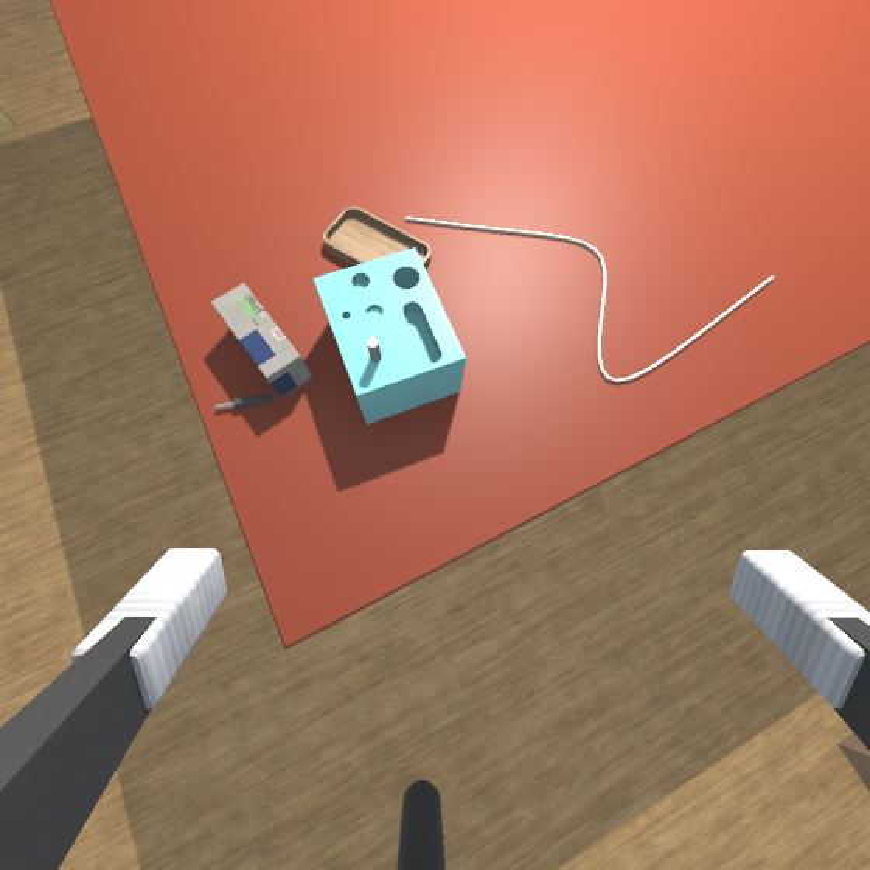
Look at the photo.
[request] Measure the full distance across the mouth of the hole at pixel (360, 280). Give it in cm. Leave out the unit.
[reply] 1.6
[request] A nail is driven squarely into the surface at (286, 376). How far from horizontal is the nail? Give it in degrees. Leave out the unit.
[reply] 1
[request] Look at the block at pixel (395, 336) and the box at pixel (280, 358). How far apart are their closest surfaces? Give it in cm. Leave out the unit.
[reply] 3.3
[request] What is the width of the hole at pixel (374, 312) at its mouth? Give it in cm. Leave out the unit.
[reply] 1.5
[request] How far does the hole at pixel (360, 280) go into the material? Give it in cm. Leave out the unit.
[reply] 0.9
